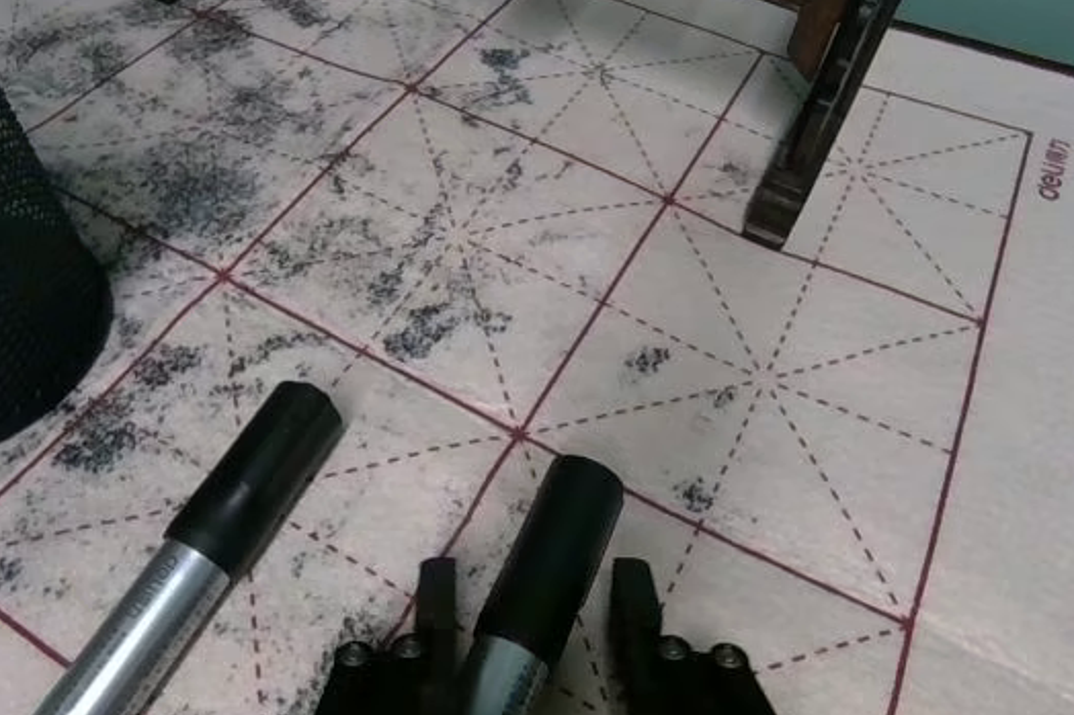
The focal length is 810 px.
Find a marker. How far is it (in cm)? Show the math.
Pixel: (240, 507)
Endpoints: (123, 598), (188, 645)
Size in pixels = √((188 − 123)² + (645 − 598)²) = 80 px
Physical size ≈ 1.7 cm
Distance = focal length × physical size / size in pixels = 810 × 1.7 / 80 = 17.2 cm
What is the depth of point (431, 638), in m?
0.15
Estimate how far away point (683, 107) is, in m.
0.29
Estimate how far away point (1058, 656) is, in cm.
17.6
